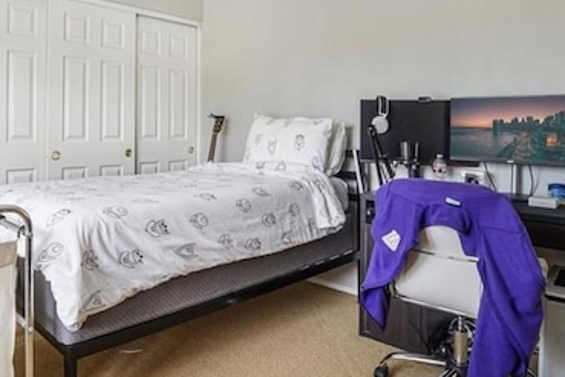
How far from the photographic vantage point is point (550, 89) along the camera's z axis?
2.89 meters

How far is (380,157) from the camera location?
326 centimetres

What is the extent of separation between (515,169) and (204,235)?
1.79m

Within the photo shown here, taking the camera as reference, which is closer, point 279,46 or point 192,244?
point 192,244

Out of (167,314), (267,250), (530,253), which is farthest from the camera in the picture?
(267,250)

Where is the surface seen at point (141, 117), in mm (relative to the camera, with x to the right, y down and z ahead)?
(-1189, -600, 4022)

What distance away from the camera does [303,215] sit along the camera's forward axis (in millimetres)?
2989

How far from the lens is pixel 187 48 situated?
4407 millimetres

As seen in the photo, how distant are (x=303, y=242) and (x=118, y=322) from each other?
1.30m

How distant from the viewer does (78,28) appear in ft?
11.5

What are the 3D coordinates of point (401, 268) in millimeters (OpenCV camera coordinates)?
(470, 326, 2114)

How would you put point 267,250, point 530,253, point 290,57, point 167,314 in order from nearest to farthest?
point 530,253 < point 167,314 < point 267,250 < point 290,57

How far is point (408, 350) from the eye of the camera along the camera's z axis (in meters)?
2.84

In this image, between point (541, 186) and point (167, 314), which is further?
point (541, 186)

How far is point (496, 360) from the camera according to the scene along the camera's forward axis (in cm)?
186

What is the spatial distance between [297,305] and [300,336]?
520 mm

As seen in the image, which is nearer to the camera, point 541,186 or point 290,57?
point 541,186

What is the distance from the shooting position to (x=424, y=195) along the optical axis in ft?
6.54

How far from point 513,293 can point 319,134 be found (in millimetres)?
1817

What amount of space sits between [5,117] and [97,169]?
0.80 meters

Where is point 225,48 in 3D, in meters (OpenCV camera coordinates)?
(-0.52, -1.24, 4.35)

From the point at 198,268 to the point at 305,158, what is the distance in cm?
136

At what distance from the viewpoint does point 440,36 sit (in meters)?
3.23
